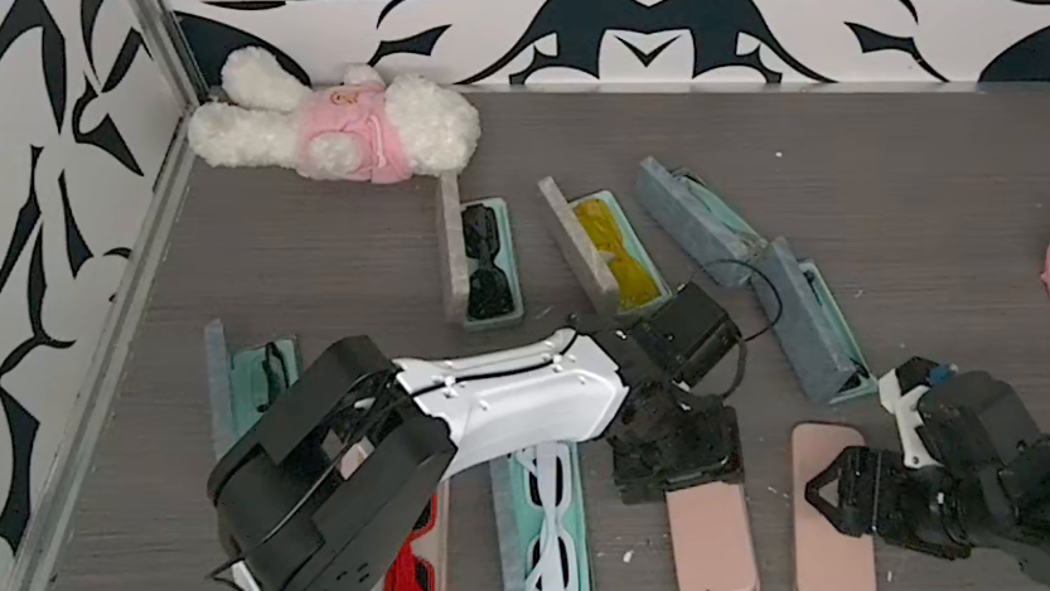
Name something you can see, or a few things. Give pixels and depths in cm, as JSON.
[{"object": "grey case with black sunglasses", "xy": [496, 289], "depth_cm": 105.5}, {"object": "white plush toy pink outfit", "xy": [385, 131], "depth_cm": 106.9}, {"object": "beige case with yellow glasses", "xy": [611, 260], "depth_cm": 104.7}, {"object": "grey case far open", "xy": [730, 248], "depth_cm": 98.1}]
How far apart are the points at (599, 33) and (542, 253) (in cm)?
31.6
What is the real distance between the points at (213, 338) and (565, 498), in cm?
36.5
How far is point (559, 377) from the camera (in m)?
0.607
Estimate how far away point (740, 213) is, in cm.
108.5
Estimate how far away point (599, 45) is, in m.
1.215
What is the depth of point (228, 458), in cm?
50.9
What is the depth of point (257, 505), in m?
0.495
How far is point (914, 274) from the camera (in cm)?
103.9
